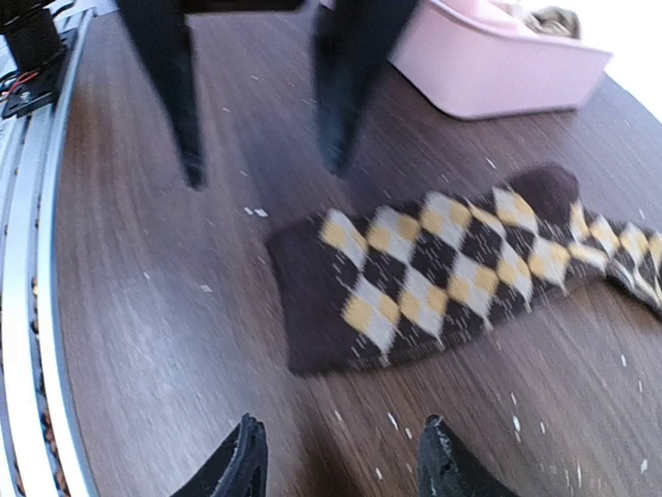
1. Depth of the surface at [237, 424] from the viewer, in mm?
About 129 millimeters.
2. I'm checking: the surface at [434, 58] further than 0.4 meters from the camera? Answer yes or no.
No.
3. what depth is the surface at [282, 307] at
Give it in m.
About 0.159 meters.
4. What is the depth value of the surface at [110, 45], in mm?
About 302 millimeters.
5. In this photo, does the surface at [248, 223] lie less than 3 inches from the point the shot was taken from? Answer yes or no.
No.
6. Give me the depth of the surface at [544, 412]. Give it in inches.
About 5.4 inches.
